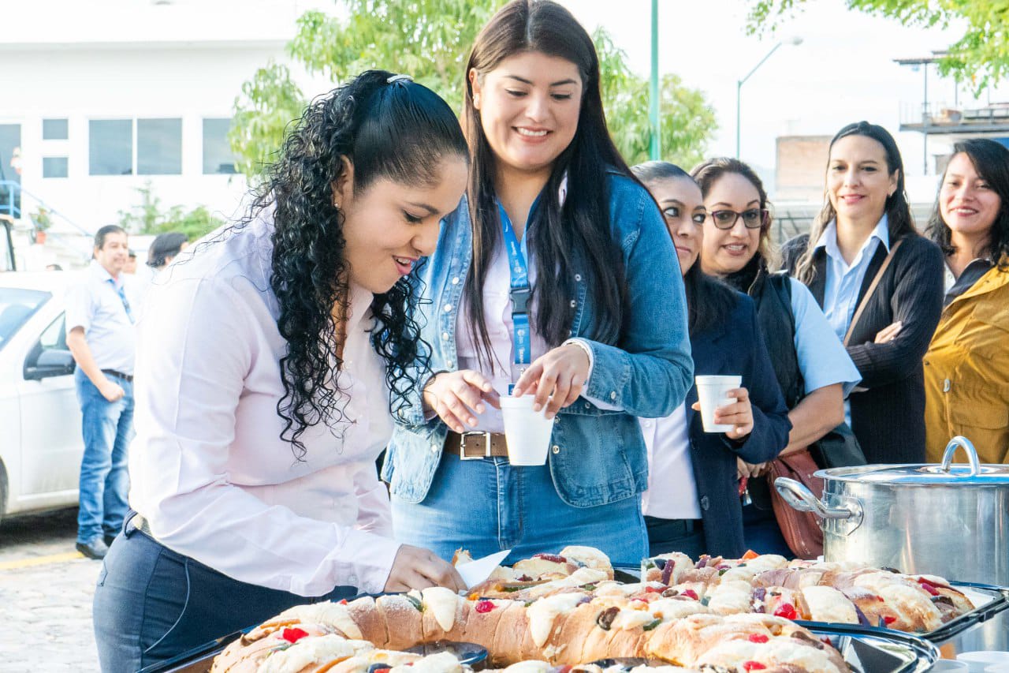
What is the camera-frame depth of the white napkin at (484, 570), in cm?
205.3
